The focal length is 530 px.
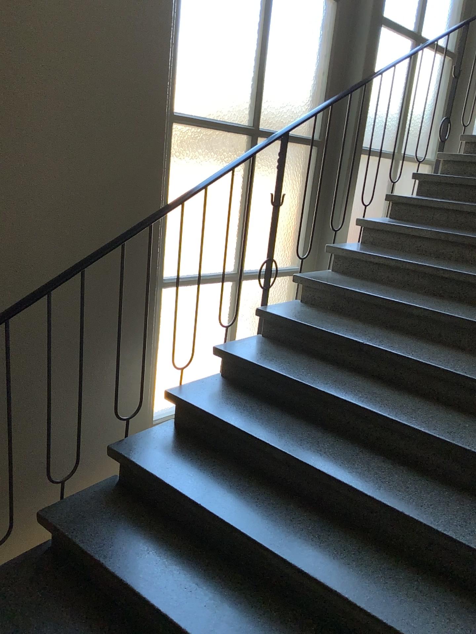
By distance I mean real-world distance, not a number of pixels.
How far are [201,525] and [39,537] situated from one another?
3.07ft

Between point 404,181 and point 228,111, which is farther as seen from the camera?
point 404,181

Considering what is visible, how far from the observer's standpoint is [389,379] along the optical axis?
2.39 meters

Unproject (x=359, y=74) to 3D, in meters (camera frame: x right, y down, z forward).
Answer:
(0.80, -1.54, 3.45)

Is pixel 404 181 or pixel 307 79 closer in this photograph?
pixel 307 79

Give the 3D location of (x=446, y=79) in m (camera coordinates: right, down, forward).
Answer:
(1.55, -1.71, 3.89)

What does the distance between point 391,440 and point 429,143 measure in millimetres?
2774

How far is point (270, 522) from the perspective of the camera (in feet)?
6.04

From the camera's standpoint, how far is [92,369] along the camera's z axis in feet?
8.15

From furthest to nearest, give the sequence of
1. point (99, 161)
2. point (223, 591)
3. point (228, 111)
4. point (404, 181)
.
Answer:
point (404, 181) → point (228, 111) → point (99, 161) → point (223, 591)

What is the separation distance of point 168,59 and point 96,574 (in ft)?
6.97

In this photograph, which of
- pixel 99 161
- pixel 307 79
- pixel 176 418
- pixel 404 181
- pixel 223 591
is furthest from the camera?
pixel 404 181

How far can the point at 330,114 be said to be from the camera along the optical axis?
299 centimetres

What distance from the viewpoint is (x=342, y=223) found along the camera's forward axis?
376cm

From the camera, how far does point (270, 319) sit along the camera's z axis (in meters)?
2.77

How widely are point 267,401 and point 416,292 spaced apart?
102 centimetres

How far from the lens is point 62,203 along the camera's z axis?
2.17 metres

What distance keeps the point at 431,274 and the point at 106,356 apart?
1.76 m

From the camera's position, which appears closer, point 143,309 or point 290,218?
point 143,309

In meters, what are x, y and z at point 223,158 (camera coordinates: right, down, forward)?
(-0.08, -0.88, 3.05)

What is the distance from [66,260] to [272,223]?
3.44ft

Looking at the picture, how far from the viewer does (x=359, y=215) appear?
3.44 meters

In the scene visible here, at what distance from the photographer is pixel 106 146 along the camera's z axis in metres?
2.24
